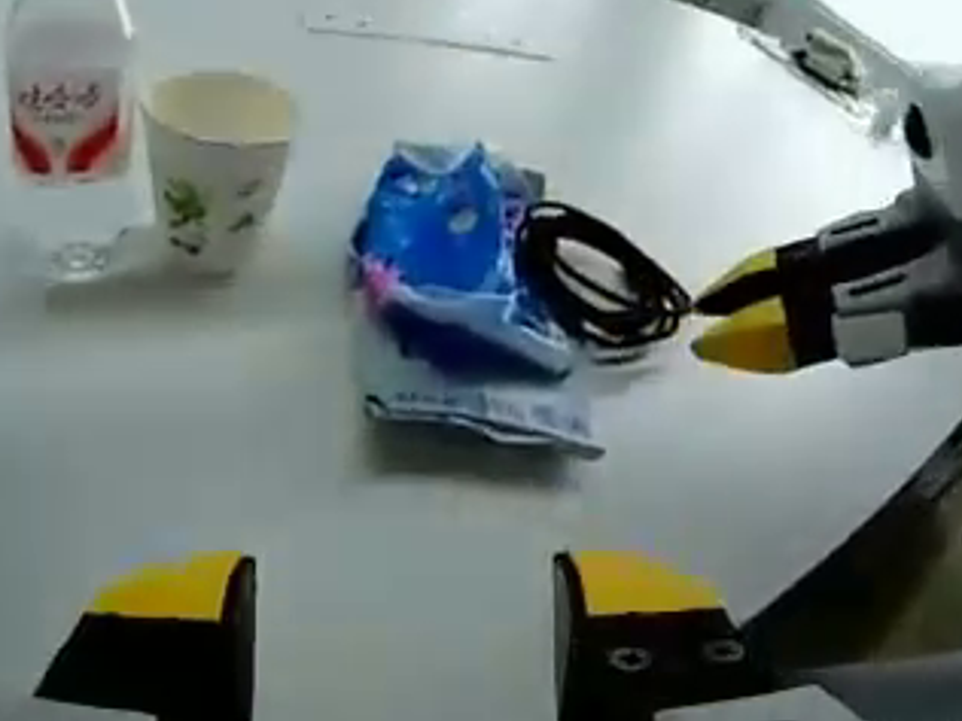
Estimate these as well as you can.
Input: How long is the paper cup, as best you can tell? Tell me briefly.
Output: Roughly 3.8 inches at its longest.
Input: In this picture, how far from the camera is the paper cup? Tell me briefly.
Output: 10.2 inches from the camera.
Input: I'm wondering how far the blue plastic packet at [442, 290] is from the paper cup at [235, 177]. Tell me briefly.
Output: Roughly 3.9 inches in a straight line.
